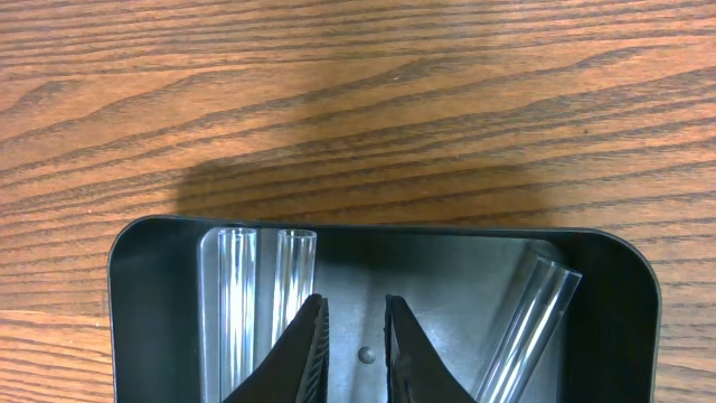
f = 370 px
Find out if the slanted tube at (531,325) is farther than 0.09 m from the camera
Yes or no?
yes

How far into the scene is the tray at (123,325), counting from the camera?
Roughly 0.141 m.

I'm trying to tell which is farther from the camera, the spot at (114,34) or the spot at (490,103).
The spot at (114,34) is the farther one.

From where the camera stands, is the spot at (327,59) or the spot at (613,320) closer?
That would be the spot at (613,320).

